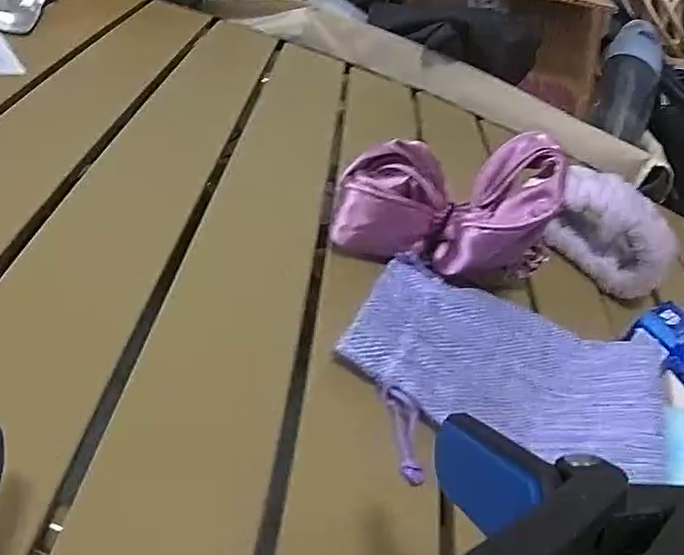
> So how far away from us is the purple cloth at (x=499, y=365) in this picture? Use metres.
Around 0.281 m.
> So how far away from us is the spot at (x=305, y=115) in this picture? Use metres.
Around 0.437 m.
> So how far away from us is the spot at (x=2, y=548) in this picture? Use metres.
Around 0.151 m.
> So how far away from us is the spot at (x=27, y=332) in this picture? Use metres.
Around 0.212 m.
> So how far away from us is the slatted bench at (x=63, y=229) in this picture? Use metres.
Around 0.260 m.
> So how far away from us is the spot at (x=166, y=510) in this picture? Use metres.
Around 0.184 m.
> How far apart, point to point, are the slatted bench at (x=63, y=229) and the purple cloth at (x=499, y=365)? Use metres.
That's roughly 0.190 m.
